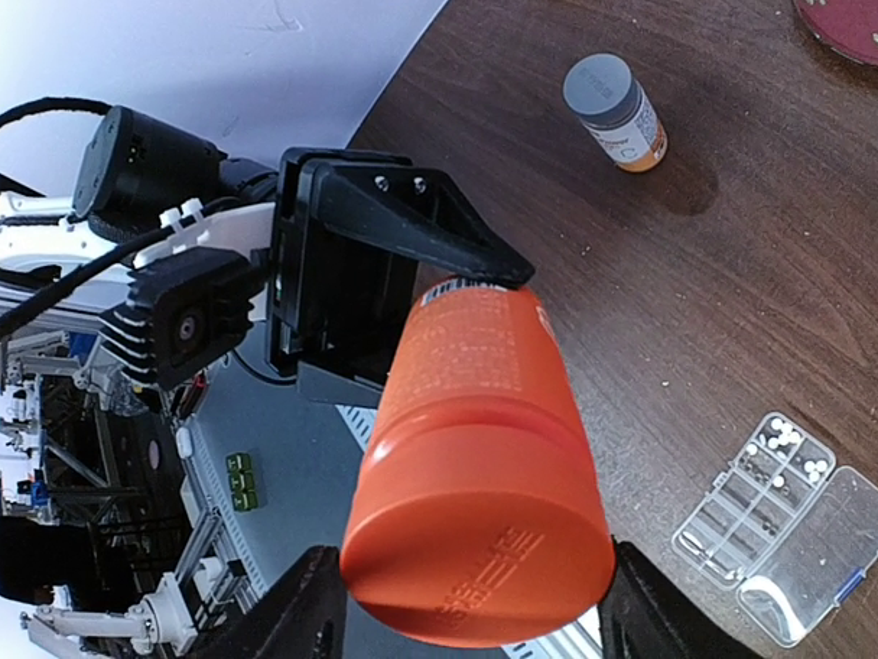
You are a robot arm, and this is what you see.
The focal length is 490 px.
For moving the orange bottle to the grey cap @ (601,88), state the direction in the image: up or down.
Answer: Up.
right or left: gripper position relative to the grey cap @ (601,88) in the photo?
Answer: Left.
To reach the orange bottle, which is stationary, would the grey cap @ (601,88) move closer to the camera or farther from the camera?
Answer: Closer.
